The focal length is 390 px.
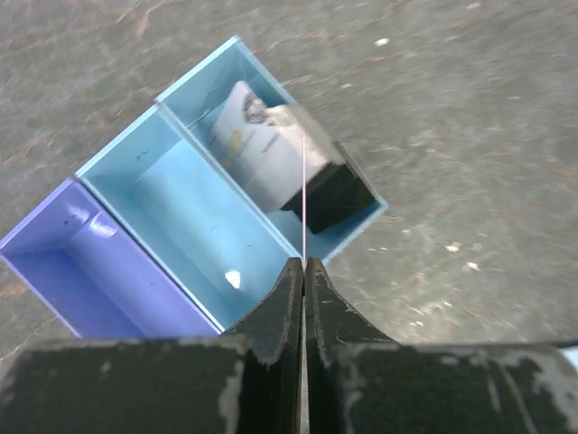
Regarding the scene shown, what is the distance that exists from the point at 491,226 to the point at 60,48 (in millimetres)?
427

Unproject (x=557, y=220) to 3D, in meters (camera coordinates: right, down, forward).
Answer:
(0.253, 0.003, 0.351)

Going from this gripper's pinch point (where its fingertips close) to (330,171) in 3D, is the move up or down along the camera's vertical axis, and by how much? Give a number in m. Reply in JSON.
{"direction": "up", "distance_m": 0.053}

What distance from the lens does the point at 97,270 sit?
34.8 cm

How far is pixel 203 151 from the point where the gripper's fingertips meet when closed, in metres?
0.162

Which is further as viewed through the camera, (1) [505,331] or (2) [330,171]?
(1) [505,331]

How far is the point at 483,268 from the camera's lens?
349 mm

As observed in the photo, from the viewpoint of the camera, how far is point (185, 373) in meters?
0.032

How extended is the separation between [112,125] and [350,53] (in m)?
0.227

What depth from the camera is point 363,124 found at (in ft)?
1.172

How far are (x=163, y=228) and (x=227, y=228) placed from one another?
55 millimetres

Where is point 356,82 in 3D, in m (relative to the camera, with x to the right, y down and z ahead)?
(0.063, -0.125, 0.359)

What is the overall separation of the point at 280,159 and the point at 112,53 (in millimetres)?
197

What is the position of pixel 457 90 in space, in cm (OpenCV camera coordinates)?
(15.9, -11.9, 35.9)

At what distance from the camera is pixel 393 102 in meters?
0.358

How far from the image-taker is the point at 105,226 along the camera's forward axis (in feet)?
1.142

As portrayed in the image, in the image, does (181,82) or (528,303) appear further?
(528,303)

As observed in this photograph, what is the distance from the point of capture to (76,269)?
1.108 feet

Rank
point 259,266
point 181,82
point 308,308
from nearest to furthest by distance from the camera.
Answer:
point 308,308
point 181,82
point 259,266

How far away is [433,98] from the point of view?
0.358m

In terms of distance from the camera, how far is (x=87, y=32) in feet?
1.191

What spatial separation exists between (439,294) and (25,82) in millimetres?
419

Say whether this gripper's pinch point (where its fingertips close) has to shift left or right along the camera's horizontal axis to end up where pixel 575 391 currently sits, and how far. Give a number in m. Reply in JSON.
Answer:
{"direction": "right", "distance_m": 0.017}

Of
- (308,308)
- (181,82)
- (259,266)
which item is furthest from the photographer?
(259,266)

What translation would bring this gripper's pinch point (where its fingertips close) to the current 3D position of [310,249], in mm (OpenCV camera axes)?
(11, 7, 163)

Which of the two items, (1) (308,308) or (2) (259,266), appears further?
(2) (259,266)

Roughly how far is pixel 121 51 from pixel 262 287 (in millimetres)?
248
